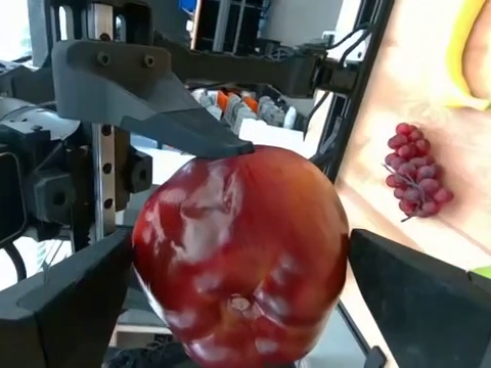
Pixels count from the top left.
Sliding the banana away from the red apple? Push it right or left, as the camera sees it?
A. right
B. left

A

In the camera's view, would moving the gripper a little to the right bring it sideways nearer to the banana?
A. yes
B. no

A

